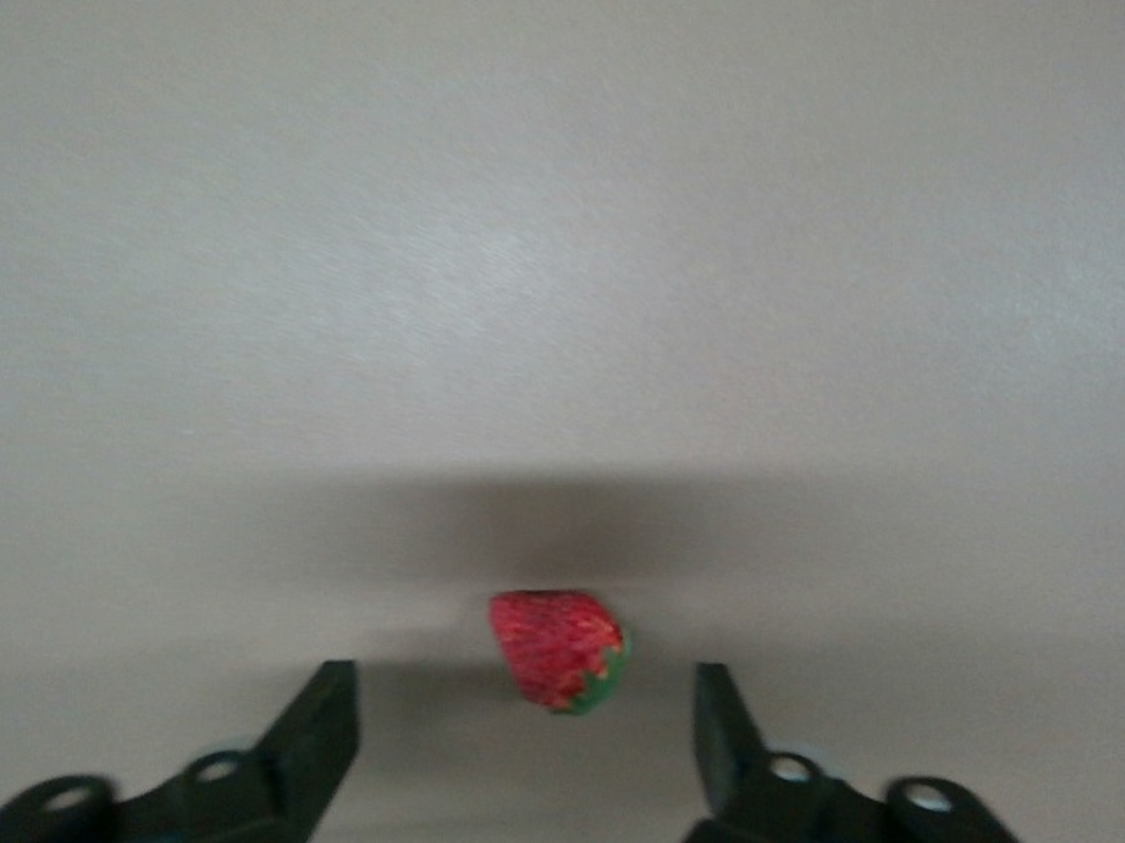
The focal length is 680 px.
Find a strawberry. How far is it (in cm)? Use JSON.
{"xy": [565, 645], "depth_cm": 17.6}
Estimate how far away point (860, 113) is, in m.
0.19
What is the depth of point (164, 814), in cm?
10.4
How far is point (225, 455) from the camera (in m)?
0.19
